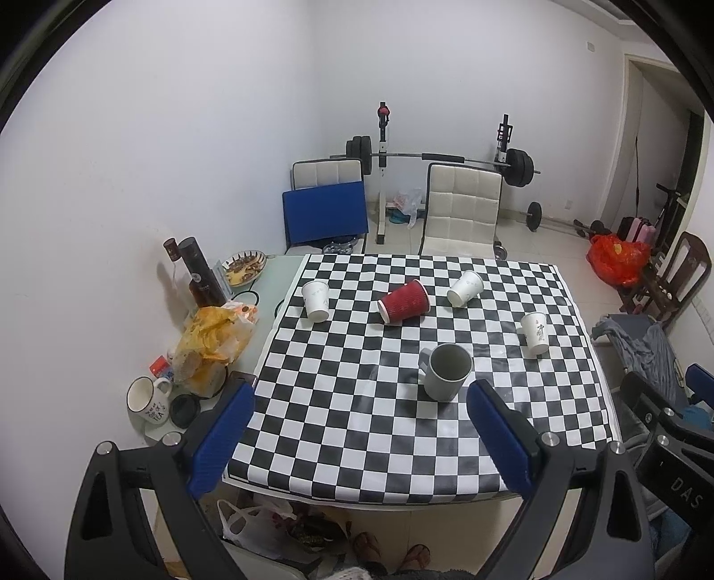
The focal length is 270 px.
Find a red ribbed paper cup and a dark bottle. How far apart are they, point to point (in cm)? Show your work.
Red ribbed paper cup: pixel (407, 300), depth ~ 63.6 cm
Dark bottle: pixel (206, 284), depth ~ 62.0 cm
Gap in the image plane ~ 50.3 cm
Depth gap = 63.6 - 62.0 = 1.6 cm
Distance = sqrt(gap in the image plane**2 + depth gap**2) = sqrt(50.3**2 + 1.6**2) = 50.3 cm
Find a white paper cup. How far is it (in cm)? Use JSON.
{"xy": [469, 284], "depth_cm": 66.9}
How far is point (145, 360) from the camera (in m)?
0.52
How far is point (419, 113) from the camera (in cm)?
187.1
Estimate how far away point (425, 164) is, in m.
2.18
